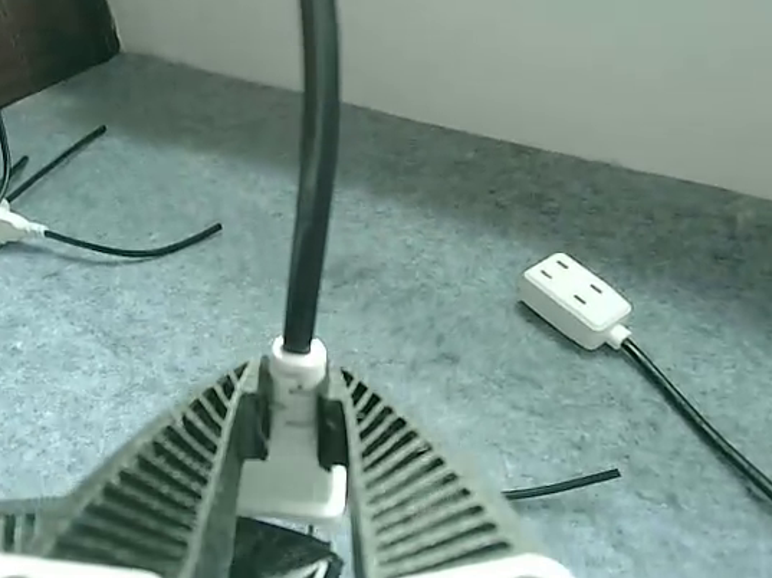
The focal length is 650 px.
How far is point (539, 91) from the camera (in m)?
0.442
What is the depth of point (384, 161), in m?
0.477
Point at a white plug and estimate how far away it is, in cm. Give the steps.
Pixel: (561, 289)
Edge pixels: (558, 328), (597, 277)
Span in the image = sqrt((597 - 558)**2 + (328 - 277)**2) = 64 px
Real span ~ 3.3 cm
Depth = focal length * real span / span in the image = 650 * 3.3 / 64 = 33.5 cm
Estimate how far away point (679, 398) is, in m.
0.289
